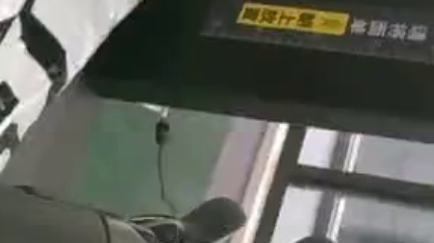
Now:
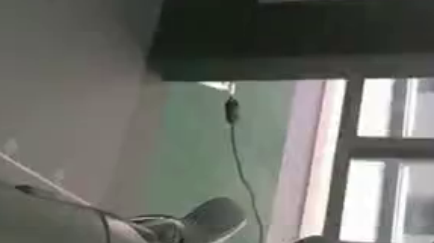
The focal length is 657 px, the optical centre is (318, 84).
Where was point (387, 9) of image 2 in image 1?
[322, 61]
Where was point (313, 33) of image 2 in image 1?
[249, 75]
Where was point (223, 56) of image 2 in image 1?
[158, 81]
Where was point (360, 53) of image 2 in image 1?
[290, 100]
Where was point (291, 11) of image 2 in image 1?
[229, 47]
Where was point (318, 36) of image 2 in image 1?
[253, 79]
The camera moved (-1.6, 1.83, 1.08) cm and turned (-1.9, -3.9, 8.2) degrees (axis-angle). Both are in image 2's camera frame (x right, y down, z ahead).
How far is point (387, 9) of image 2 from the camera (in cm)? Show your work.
Same point in image 1: (322, 61)
Lens distortion: small
Corrected for the turn = (322, 61) rotated by (1.9, 3.9, -8.2) degrees = (362, 36)
Disparity in y = 36 - 9 = 27 px
Pixels from centre = 36 - 84 = -48 px
Depth = (focal length * move down - pixels from centre * move ahead) / disparity = (657 * 1.83 - (-48) * 1.08) / 27 = (1202.31 - (-51.84)) / 27 = 1254.15 / 27 = 46.5 cm
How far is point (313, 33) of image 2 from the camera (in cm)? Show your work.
Same point in image 1: (249, 75)
Lens distortion: small
Corrected for the turn = (249, 75) rotated by (1.9, 3.9, -8.2) degrees = (292, 60)
Disparity in y = 60 - 33 = 27 px
Pixels from centre = 60 - 84 = -24 px
Depth = (focal length * move down - pixels from centre * move ahead) / disparity = (657 * 1.83 - (-24) * 1.08) / 27 = (1202.31 - (-25.92)) / 27 = 1228.23 / 27 = 45.5 cm
